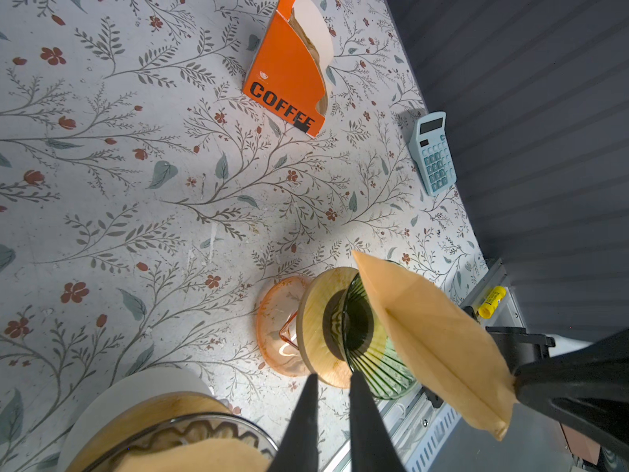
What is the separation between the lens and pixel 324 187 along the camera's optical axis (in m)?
0.391

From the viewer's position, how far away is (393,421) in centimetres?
36.8

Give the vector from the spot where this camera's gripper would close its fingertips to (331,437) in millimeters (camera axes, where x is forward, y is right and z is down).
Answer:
(223, 15, 174)

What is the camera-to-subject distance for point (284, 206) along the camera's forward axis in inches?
13.74

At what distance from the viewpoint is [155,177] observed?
28.0 cm

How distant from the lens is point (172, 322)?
0.262 m

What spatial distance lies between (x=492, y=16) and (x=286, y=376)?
714 millimetres

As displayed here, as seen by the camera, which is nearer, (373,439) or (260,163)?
(373,439)

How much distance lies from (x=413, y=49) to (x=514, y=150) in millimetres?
336

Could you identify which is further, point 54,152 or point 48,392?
point 54,152

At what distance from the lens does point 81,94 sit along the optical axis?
0.264 m

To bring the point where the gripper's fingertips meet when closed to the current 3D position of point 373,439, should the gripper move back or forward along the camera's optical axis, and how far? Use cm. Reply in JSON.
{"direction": "back", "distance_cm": 3.0}

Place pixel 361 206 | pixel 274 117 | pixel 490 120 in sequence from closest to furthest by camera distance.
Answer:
pixel 274 117 → pixel 361 206 → pixel 490 120

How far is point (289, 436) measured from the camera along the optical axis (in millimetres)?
67

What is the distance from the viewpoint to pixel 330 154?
0.410 metres

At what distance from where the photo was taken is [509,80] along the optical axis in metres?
0.515

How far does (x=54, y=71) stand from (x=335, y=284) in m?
0.310

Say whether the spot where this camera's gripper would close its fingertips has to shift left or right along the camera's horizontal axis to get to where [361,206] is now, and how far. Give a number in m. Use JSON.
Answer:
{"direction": "right", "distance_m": 0.070}

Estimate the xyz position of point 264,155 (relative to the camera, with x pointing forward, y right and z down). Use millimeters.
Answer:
(350, -63, -97)

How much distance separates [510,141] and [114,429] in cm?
72.3

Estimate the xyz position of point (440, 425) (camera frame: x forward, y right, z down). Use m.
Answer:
(0.408, 0.201, 0.283)

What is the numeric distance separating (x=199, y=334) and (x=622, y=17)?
28.98 inches

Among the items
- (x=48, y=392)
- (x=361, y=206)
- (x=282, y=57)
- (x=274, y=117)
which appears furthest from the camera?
(x=361, y=206)

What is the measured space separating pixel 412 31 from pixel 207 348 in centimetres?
76.2

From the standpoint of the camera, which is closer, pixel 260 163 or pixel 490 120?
pixel 260 163

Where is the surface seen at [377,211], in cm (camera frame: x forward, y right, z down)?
(43.9, 10.8, -3.8)

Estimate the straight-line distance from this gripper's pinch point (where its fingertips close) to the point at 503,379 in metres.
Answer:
0.105
